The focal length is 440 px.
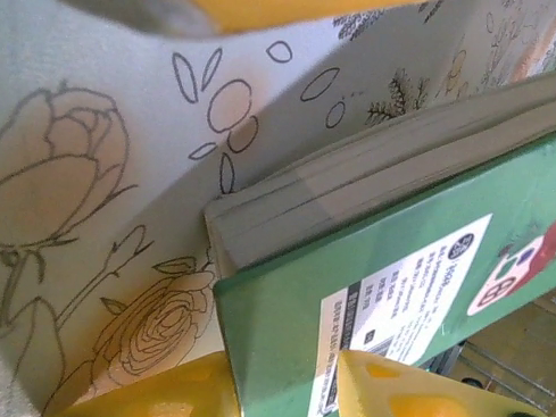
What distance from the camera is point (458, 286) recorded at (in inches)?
4.17

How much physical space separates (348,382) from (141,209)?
0.163 feet

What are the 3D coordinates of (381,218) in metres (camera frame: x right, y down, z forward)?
(0.016, 0.002, 0.069)

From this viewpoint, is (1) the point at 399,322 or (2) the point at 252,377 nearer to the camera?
(2) the point at 252,377

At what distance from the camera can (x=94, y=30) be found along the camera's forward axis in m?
0.044

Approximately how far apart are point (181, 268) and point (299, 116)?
0.034 meters

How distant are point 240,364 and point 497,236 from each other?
0.064 m

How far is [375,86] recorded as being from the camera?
0.325ft

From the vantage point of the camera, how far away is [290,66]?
2.82 inches

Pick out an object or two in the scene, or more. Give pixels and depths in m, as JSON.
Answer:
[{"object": "green book", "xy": [393, 264], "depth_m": 0.080}]

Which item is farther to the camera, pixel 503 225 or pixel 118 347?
pixel 503 225

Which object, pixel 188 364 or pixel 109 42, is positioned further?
pixel 188 364

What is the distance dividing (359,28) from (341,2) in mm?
12

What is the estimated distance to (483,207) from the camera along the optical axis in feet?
0.279

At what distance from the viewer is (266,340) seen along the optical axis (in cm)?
7.3

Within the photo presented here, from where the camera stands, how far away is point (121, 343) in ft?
0.232

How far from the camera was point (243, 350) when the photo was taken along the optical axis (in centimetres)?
7.2

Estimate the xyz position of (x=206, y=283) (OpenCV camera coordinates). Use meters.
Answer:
(-0.013, 0.014, 0.082)
